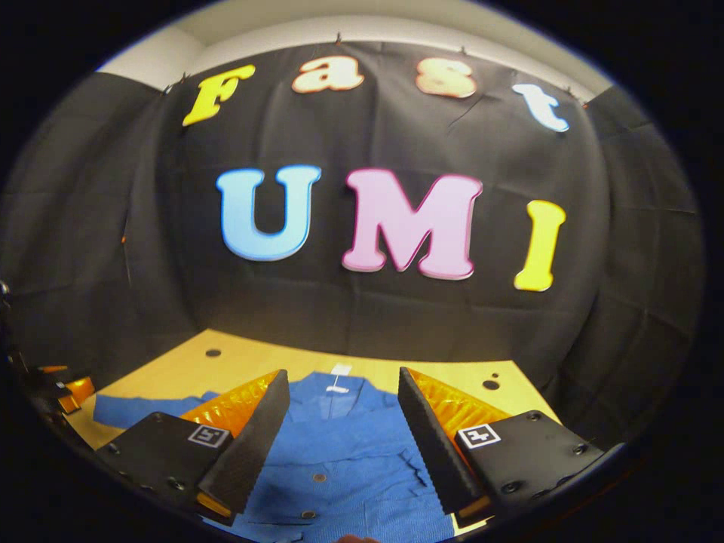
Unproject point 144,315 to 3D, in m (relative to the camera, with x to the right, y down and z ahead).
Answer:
(-0.784, 0.178, 0.592)

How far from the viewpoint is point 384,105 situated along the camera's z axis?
22.23 inches

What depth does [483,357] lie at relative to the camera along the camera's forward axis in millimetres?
713

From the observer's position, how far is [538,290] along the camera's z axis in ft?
2.109

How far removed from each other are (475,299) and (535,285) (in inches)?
9.26

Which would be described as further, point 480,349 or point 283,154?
point 480,349

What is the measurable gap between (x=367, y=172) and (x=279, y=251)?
1.190 ft

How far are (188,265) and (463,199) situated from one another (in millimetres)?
874

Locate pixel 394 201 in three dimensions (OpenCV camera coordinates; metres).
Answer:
(0.092, -0.214, 0.627)

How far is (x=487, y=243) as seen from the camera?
62.8 cm

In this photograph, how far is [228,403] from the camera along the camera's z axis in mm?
91

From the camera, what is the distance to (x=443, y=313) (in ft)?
2.254

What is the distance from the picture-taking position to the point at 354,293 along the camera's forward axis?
27.40 inches

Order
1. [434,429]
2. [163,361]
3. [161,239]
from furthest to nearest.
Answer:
[161,239] → [163,361] → [434,429]

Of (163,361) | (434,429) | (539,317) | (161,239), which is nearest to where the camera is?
(434,429)

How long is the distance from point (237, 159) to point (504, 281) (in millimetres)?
937

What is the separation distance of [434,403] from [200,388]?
24.11 inches

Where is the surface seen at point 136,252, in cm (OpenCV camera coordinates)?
(-77.0, -8.4, 55.1)

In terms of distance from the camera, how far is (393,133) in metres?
0.586

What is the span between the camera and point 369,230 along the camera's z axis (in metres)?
0.649

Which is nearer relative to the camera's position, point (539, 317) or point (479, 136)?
point (479, 136)

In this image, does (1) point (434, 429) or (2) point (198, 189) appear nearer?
(1) point (434, 429)

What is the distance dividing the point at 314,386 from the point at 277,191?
627 mm
